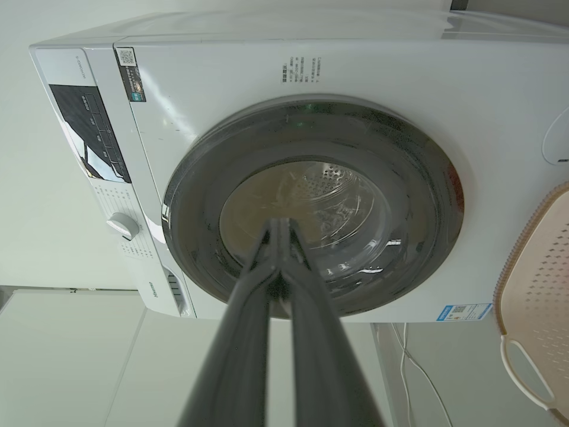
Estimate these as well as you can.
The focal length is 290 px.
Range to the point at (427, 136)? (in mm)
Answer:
371mm.
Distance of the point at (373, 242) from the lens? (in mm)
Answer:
579mm.
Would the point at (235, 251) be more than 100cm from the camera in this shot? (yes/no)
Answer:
No.
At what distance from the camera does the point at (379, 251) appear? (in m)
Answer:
0.572m.
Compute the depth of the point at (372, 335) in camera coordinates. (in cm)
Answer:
144.3cm.
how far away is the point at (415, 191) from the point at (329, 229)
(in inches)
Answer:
8.2in.
